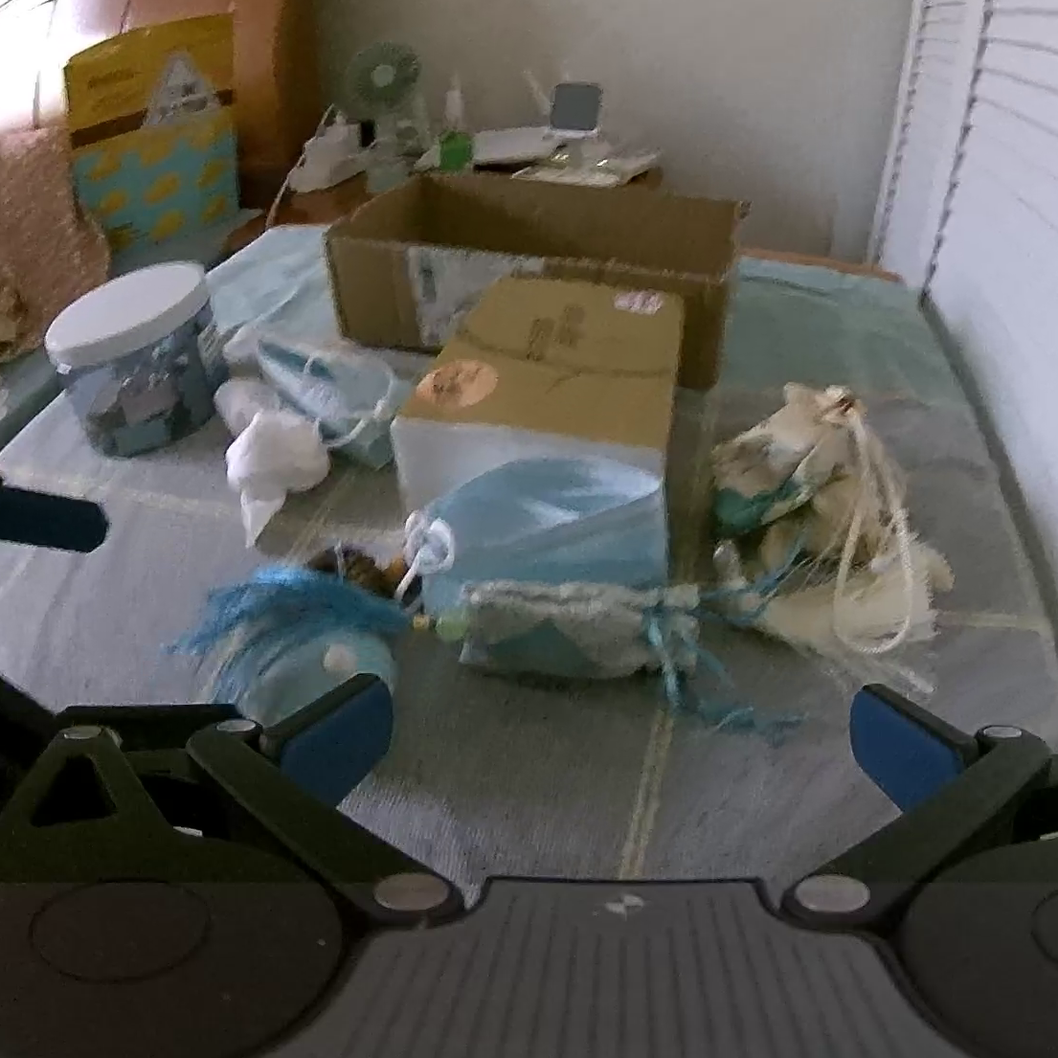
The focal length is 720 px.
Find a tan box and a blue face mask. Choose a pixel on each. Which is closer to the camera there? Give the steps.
Tan box: pixel (416, 255), depth ≈ 34.0 cm
Blue face mask: pixel (550, 523), depth ≈ 22.0 cm
Comparison: 22.0 < 34.0
Closer: blue face mask
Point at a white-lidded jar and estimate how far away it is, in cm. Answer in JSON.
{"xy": [134, 349], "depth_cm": 28.0}
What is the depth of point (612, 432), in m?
0.233
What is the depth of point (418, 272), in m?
0.346
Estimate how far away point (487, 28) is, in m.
0.865
